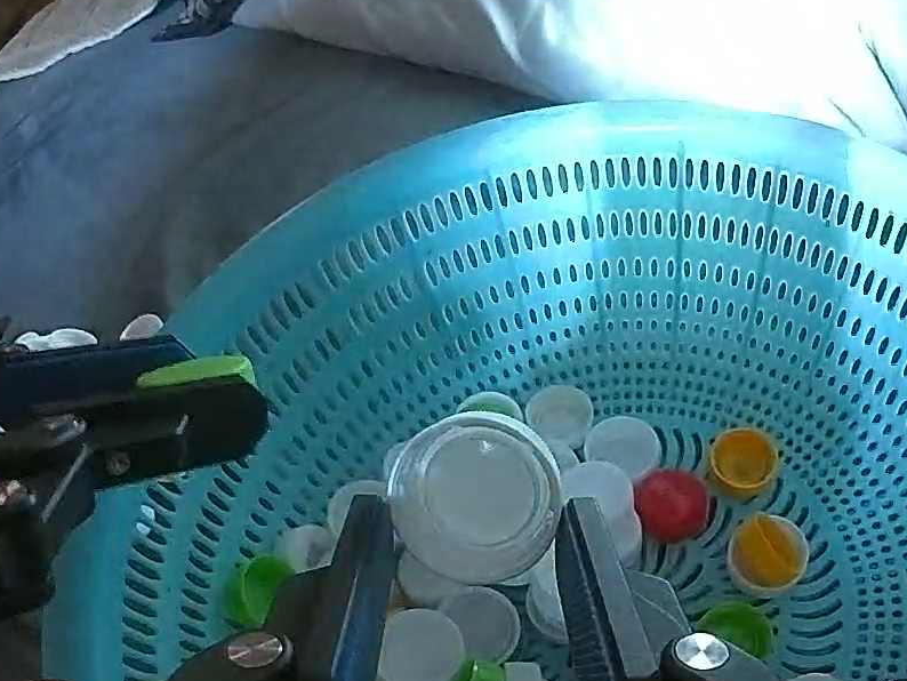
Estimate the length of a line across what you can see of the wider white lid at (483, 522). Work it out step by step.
True size ≈ 3.0 cm
Opposite edges: (455, 415), (499, 583)
Apparent size = √((499 − 455)² + (583 − 415)²) = 174 px
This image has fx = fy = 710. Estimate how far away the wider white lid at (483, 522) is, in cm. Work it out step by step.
Depth = focal length × true size ÷ apparent size = 710 × 3.0 ÷ 174 = 12.2 cm
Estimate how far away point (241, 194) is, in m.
0.50
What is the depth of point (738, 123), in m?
0.27
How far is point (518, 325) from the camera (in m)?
0.33
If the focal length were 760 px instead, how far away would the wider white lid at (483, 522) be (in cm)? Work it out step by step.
Depth = focal length × true size ÷ apparent size = 760 × 3.0 ÷ 174 = 13.1 cm
